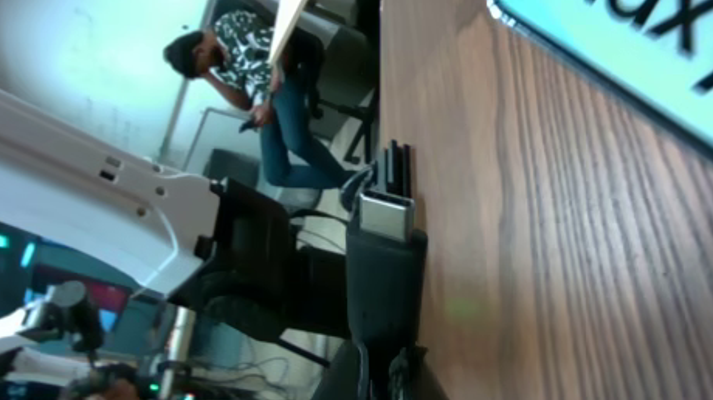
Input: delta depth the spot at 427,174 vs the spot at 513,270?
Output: 0.13 m.
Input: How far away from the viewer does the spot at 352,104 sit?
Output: 2.45 m.
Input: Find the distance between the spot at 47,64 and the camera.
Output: 2.68 m.
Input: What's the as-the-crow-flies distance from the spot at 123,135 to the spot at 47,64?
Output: 0.54 m.
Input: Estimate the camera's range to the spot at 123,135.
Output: 3.03 m.
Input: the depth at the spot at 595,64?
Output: 0.07 m.
